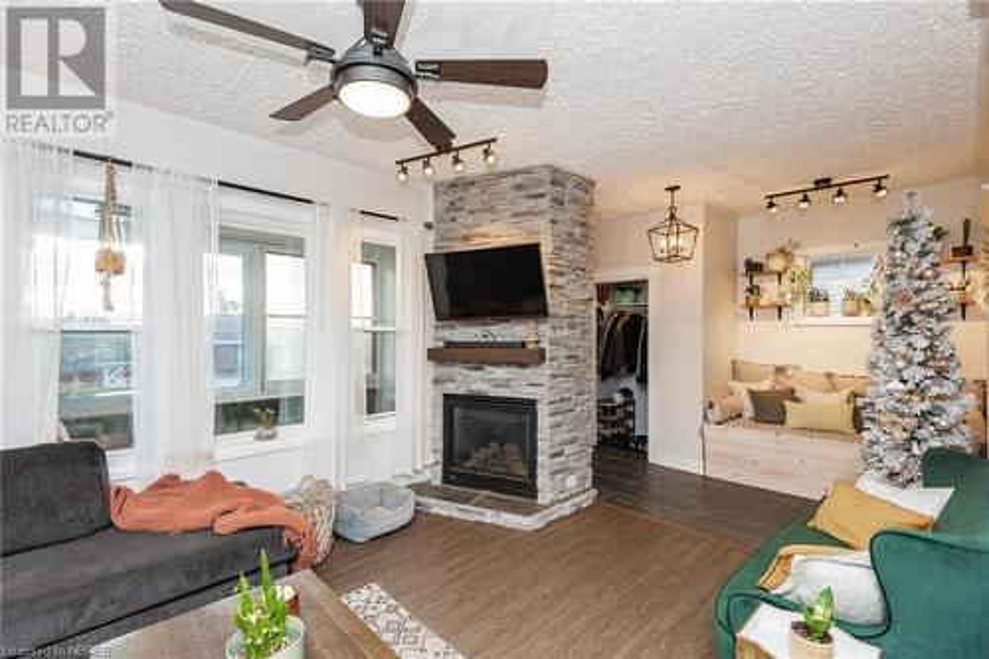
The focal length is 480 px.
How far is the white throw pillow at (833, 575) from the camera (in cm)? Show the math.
Opposite edges: (771, 593), (882, 593)
Real size: about 36.0 cm
Size in the image = 882 - 771 = 111 px
Depth = focal length * real size / size in the image = 480 * 36.0 / 111 = 155.7 cm
